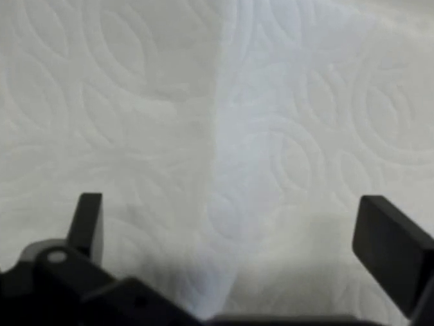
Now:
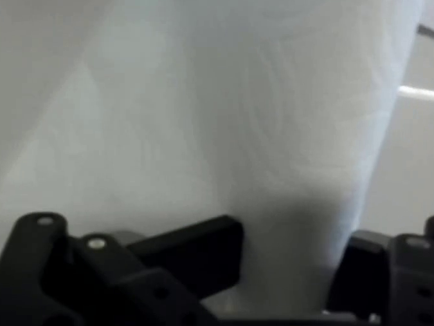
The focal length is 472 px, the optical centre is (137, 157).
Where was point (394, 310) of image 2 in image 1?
on the gripper
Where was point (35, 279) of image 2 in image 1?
on the gripper
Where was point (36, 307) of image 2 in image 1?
on the gripper
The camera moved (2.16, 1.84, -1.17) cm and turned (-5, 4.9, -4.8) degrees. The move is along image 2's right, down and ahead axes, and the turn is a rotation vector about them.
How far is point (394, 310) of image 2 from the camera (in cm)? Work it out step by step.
Match in image 1: it moves with the camera, so can't triangulate
Depth ≈ 8.5 cm
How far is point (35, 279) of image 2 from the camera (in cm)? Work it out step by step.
Match in image 1: it moves with the camera, so can't triangulate
Depth ≈ 10.2 cm
